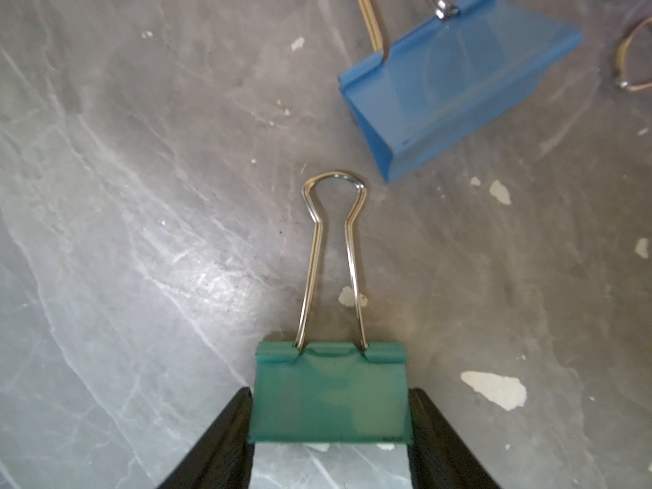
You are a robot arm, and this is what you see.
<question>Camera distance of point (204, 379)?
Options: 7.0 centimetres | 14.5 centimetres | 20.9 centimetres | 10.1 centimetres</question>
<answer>10.1 centimetres</answer>
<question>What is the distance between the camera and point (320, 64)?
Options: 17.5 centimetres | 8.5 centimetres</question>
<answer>8.5 centimetres</answer>
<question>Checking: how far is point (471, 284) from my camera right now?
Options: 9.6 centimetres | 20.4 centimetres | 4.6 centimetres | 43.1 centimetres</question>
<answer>9.6 centimetres</answer>
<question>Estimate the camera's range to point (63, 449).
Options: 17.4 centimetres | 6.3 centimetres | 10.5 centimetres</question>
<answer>10.5 centimetres</answer>
